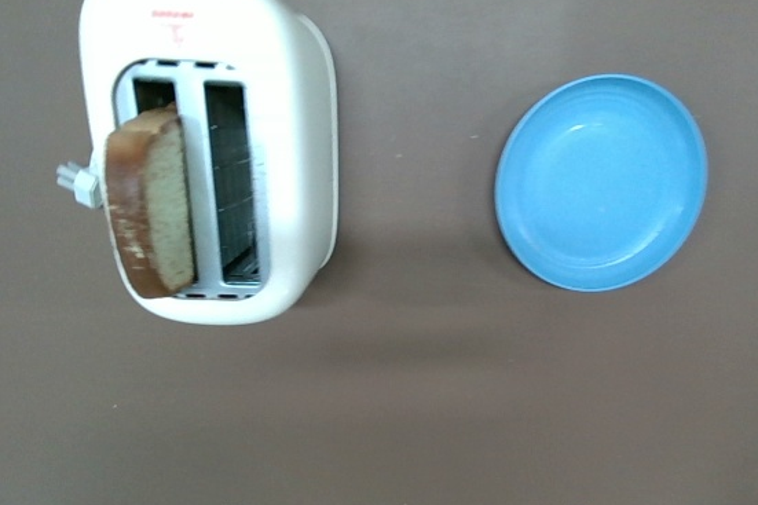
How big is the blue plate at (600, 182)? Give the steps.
Actual size ≈ 19.8 cm
Edges: (601, 76), (601, 291)
Size in pixels = 291 - 76 = 215 px
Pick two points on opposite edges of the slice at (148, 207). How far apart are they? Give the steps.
Actual size ≈ 10.4 cm
Edges: (140, 116), (156, 297)
Size in pixels = √((156 - 140)² + (297 - 116)²) = 182 px
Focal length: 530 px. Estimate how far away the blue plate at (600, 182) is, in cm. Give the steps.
Depth = focal length × actual size / size in pixels = 530 × 19.8 / 215 = 48.8 cm
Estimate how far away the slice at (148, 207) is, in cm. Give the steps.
Depth = focal length × actual size / size in pixels = 530 × 10.4 / 182 = 30.3 cm
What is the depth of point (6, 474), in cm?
59.1
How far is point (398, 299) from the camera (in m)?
0.55
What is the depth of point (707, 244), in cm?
54.7
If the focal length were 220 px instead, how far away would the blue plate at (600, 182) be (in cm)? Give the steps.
Depth = focal length × actual size / size in pixels = 220 × 19.8 / 215 = 20.3 cm
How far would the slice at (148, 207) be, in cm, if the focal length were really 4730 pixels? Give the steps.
Depth = focal length × actual size / size in pixels = 4730 × 10.4 / 182 = 270.3 cm
